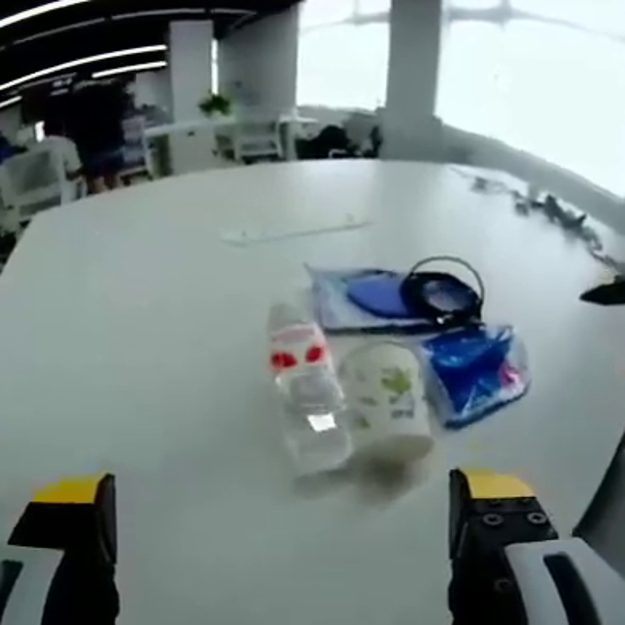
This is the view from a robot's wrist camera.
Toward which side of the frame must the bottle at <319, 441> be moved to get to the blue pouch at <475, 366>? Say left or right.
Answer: right
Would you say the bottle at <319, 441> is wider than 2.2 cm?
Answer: yep
